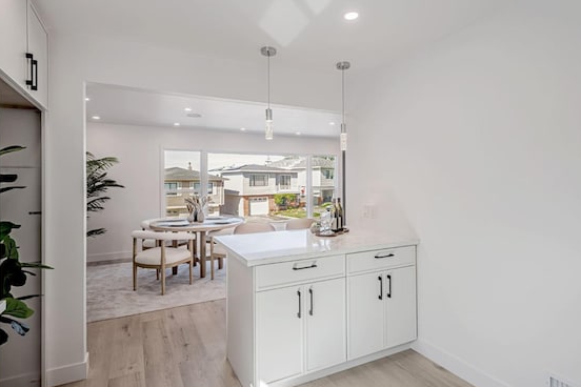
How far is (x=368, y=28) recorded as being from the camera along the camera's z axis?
210cm

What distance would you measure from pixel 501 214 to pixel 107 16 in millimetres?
2719

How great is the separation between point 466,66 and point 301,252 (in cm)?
166

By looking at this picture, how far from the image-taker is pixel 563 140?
1.65 meters

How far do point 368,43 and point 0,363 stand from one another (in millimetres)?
3221

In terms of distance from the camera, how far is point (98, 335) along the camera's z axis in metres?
2.85

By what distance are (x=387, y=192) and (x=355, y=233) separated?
1.51 feet

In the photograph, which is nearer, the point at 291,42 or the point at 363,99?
the point at 291,42

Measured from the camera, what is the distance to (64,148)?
2135 millimetres

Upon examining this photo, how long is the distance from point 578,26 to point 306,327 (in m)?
2.22

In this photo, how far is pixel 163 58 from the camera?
2.39m

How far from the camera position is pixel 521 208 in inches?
72.7

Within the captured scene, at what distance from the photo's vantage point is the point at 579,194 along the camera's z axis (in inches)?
62.9

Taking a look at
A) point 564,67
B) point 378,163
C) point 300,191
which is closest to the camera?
point 564,67

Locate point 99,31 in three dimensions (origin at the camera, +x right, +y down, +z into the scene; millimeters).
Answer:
(-1295, -1104, 2120)

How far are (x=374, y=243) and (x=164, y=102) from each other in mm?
3289

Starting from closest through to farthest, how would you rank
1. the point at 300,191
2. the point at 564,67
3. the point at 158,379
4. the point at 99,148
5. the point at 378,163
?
the point at 564,67 < the point at 158,379 < the point at 378,163 < the point at 99,148 < the point at 300,191

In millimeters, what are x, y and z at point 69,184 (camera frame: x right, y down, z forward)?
(-1496, -63, 2159)

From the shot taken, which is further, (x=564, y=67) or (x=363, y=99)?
(x=363, y=99)

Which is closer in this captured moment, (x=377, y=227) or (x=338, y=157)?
(x=377, y=227)

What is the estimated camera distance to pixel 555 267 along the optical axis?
5.61 ft

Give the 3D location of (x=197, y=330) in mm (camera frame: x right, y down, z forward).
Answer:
(-849, 1248, 2949)

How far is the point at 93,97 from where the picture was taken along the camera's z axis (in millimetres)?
3946
